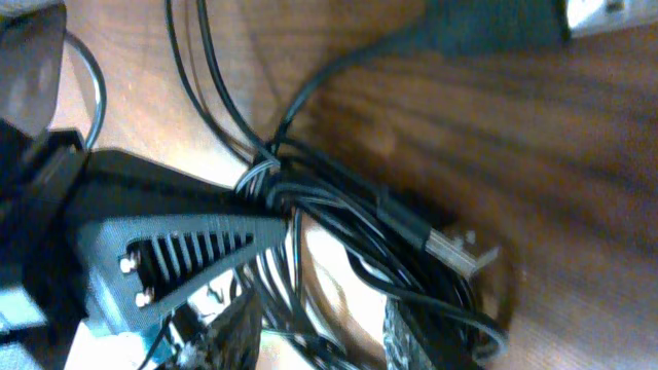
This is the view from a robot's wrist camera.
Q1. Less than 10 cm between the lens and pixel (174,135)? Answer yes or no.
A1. No.

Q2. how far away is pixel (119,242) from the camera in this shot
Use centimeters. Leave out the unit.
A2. 11.5

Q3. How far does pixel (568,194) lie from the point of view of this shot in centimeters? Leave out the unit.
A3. 6.9

